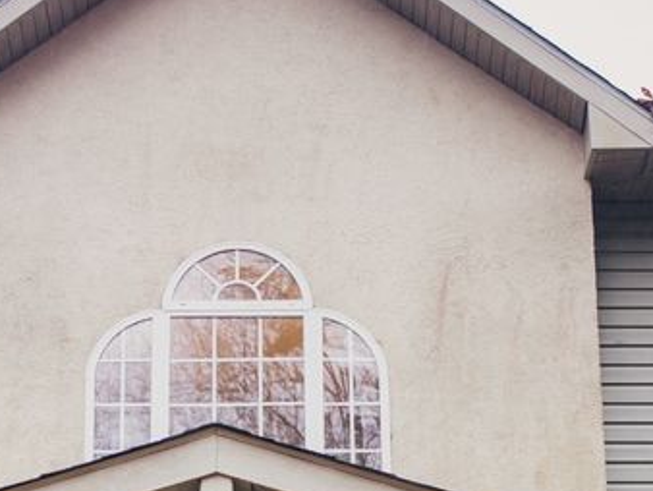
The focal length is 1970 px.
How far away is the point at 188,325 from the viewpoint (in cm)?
1232

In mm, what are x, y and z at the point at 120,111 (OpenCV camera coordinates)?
(-1347, -880, 12854)

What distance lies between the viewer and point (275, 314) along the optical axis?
12.3 meters

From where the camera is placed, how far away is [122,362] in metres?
12.2

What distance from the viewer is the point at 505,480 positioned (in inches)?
471

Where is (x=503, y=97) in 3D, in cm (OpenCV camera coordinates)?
(116, -97, 1296)

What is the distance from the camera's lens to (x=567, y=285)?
490 inches

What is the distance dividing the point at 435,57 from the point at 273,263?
1.80 m

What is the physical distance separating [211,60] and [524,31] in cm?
207

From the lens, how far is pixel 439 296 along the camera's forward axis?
12.4 m

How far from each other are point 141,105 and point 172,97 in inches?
8.3

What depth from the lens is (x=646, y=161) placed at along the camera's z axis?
12.7m

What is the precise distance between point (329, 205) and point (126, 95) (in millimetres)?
1537

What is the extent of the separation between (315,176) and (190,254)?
0.97m

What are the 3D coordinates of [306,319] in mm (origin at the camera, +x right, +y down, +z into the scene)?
(-127, 463, 12302)

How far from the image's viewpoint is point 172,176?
1269 cm

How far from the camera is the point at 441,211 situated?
12626 mm

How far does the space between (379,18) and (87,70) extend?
197 cm
